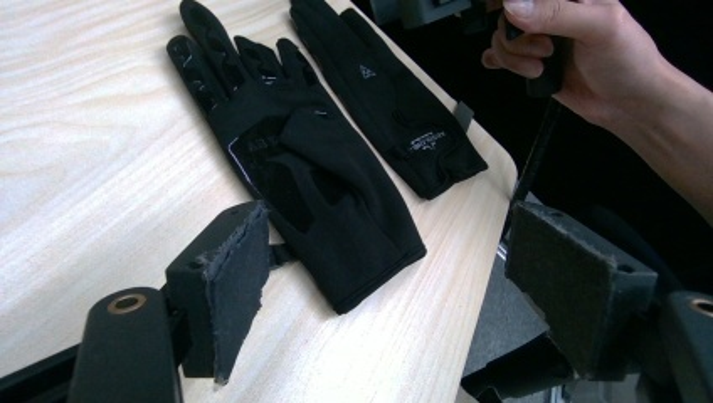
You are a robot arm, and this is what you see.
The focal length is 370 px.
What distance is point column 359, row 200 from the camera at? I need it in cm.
22.8 centimeters.
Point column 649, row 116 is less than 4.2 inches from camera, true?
No.
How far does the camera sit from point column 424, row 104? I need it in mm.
316 millimeters.
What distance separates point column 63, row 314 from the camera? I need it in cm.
14.1 centimeters.
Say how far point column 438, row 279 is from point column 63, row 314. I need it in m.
0.201 meters.
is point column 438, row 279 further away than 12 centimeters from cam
Yes.
